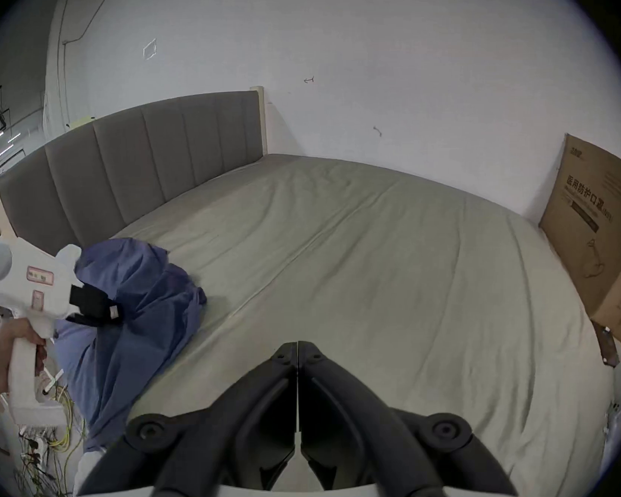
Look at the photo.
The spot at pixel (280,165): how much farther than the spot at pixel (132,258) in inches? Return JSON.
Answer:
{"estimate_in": 20.7}
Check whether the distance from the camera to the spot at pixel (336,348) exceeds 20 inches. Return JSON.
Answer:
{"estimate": false}
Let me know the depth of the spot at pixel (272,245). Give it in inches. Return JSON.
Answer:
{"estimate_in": 16.5}
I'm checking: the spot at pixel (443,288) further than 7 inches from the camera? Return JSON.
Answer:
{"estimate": true}
